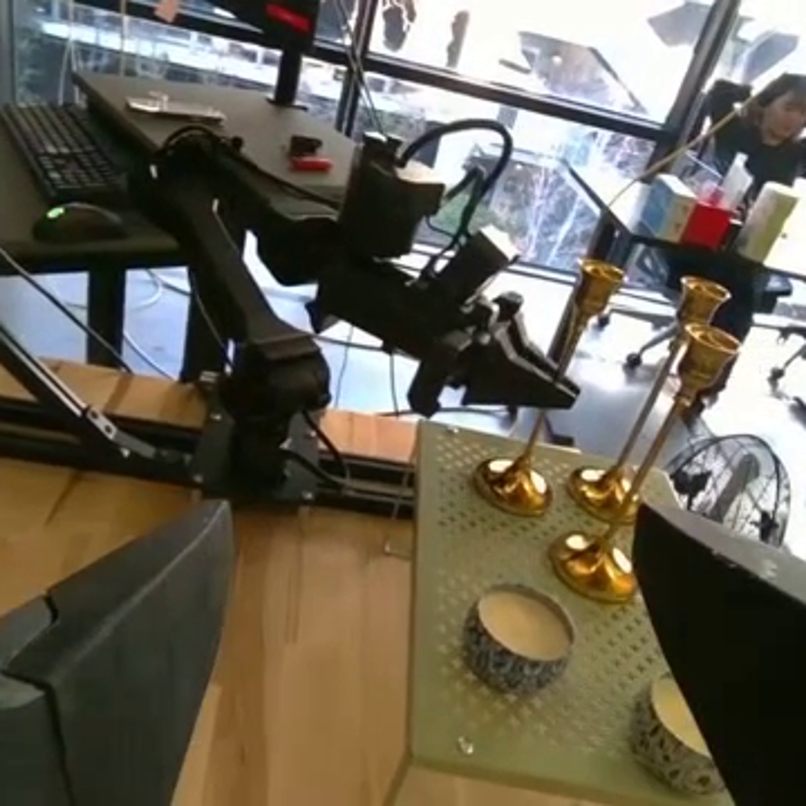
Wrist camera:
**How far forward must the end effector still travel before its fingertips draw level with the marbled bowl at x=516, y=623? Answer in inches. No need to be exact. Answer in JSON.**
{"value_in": 10}

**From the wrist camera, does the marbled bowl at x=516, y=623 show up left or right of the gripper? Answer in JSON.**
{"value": "right"}

